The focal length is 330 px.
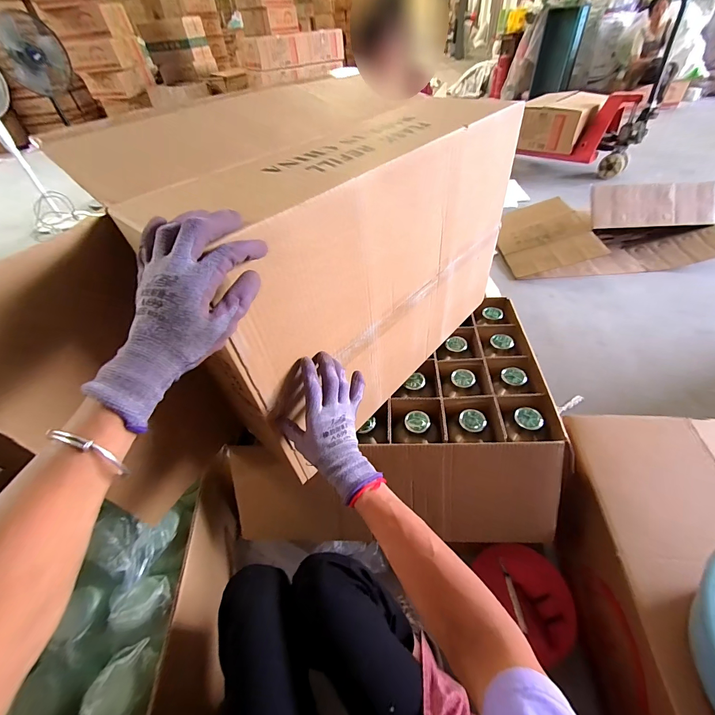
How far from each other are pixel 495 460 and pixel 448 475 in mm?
101

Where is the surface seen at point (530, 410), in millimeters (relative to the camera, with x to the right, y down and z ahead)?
(355, 109, 661)

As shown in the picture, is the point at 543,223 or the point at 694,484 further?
the point at 543,223

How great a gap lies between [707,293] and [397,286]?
1909 mm

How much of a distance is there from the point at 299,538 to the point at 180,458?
1.206 ft

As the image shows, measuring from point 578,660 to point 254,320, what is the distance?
95.9 centimetres

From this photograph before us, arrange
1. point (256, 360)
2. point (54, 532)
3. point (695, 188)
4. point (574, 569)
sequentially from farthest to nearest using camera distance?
point (695, 188), point (574, 569), point (256, 360), point (54, 532)

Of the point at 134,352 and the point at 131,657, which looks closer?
the point at 134,352

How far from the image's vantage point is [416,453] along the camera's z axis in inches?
25.30

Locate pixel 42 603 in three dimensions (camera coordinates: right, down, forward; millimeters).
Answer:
(-191, 150, 205)

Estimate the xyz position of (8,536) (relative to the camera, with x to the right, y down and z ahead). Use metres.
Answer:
(-0.206, 0.106, 0.200)

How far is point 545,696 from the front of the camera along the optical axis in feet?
0.74

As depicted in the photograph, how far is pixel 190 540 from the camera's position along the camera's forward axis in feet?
2.17

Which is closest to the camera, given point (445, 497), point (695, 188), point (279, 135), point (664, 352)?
point (279, 135)

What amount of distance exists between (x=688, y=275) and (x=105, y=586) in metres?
2.56

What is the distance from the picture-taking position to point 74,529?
0.22 m

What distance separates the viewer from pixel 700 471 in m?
0.69

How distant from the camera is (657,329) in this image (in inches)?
56.69

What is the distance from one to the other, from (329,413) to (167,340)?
0.726 feet

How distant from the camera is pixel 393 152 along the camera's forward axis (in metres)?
0.45

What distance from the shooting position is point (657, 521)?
634mm

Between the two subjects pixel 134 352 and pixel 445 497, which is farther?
pixel 445 497

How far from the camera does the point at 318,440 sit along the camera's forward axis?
0.42 metres
